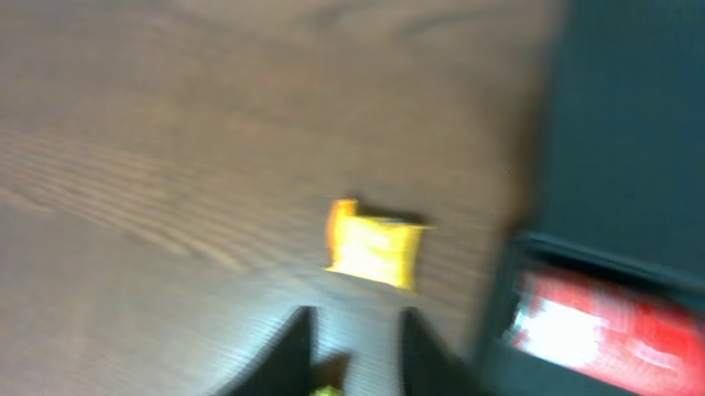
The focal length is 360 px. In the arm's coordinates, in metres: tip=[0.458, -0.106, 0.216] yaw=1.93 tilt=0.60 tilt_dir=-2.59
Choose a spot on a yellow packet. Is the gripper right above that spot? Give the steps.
Yellow packet: pixel (372, 242)
Spot straight below the gripper: (385, 272)
Error right in the picture ~ -0.009 m
Error up in the picture ~ 0.024 m
Picture right, in the arm's axes = (cos(yaw), sin(yaw)) = (cos(1.93), sin(1.93)) = (-0.352, 0.936)
Picture up, in the arm's axes = (-sin(yaw), cos(yaw)) = (-0.936, -0.352)
Move = error right * picture right + error up * picture up = -0.009 * (-0.352, 0.936) + 0.024 * (-0.936, -0.352) = (-0.019, -0.017) m
Goal = tip + move = (0.458, -0.106) + (-0.019, -0.017) = (0.439, -0.123) m
Distance to move = sqrt((-0.019)**2 + (-0.017)**2) = 0.025 m
Lined up (within 0.02 m)? 0.025 >= 0.02, so no
